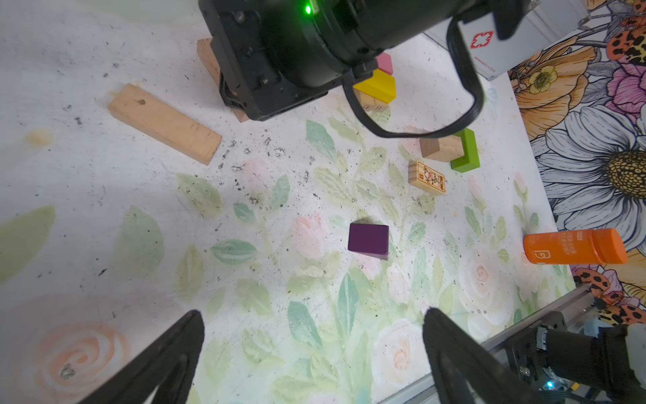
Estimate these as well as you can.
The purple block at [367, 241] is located 6.3 in from the end effector's fingertips.
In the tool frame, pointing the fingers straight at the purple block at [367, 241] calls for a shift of 2.3 in to the right and 2.5 in down.
